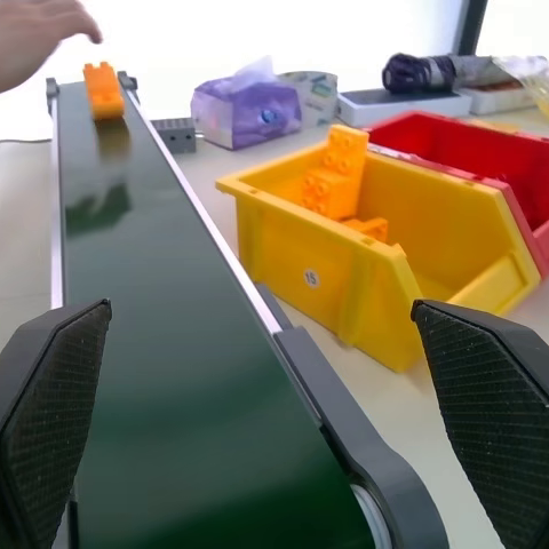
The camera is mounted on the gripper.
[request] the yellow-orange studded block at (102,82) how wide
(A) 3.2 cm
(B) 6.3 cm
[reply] A
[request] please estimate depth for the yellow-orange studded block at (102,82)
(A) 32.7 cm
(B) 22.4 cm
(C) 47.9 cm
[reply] C
